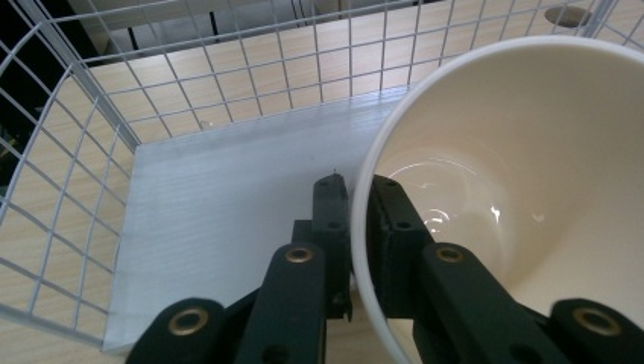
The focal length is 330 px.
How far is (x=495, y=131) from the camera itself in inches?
5.60

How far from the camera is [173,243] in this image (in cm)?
20.5

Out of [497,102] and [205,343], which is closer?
[205,343]

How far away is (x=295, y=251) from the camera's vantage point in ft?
0.244

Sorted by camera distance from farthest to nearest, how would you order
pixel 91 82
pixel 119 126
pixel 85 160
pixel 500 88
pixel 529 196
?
pixel 85 160 → pixel 119 126 → pixel 91 82 → pixel 529 196 → pixel 500 88

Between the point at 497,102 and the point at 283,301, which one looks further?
the point at 497,102

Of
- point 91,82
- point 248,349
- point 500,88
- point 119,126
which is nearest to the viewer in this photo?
point 248,349

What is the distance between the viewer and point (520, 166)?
0.153 meters

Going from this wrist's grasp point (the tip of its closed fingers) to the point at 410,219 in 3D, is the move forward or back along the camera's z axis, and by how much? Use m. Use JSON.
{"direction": "back", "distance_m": 0.033}

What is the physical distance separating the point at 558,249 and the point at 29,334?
286mm

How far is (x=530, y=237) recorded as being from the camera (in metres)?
0.159

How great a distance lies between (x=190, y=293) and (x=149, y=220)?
0.064m

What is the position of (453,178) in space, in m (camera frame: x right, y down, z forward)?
(0.067, -0.002, 0.168)

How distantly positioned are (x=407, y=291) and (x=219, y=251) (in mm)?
148

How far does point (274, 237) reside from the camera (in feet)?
0.661

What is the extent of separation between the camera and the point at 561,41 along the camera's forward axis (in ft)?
0.287

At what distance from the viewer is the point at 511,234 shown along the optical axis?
163mm

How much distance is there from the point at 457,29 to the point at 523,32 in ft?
0.209

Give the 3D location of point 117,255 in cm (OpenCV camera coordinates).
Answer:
(-12.7, 4.6, 20.4)

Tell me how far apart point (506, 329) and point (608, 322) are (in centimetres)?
2.0

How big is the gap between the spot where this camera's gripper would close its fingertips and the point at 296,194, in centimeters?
10.9

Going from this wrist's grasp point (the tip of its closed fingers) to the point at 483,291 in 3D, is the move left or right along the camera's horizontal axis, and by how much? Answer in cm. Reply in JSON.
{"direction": "right", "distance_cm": 2.0}

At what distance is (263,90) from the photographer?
1.008 ft

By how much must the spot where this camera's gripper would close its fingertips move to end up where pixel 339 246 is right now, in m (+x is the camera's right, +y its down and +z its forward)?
(-0.005, 0.008, -0.034)

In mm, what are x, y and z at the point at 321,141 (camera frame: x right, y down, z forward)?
(-1, -30, 247)

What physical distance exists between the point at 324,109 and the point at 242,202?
104mm

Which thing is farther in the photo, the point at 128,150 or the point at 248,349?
the point at 128,150
